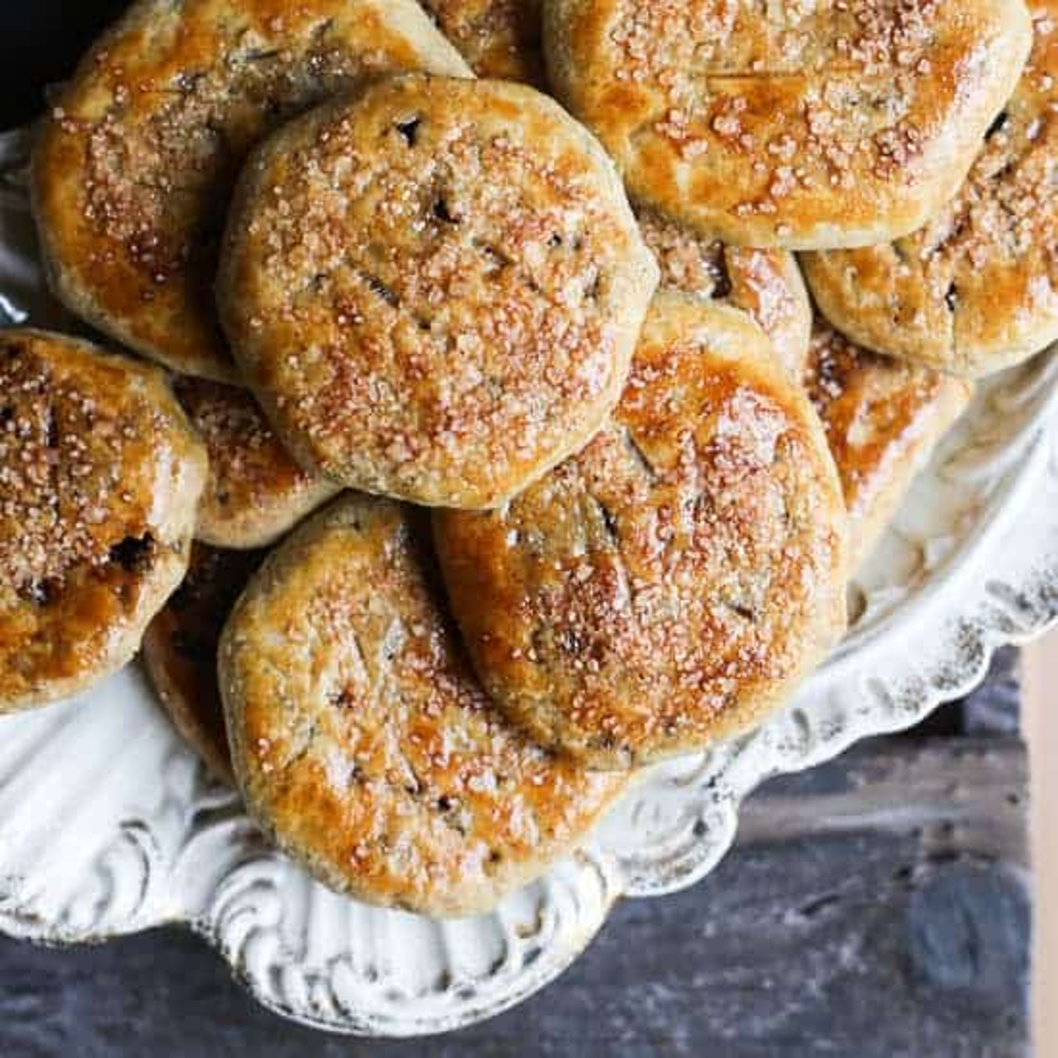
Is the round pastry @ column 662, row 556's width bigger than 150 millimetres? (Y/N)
N
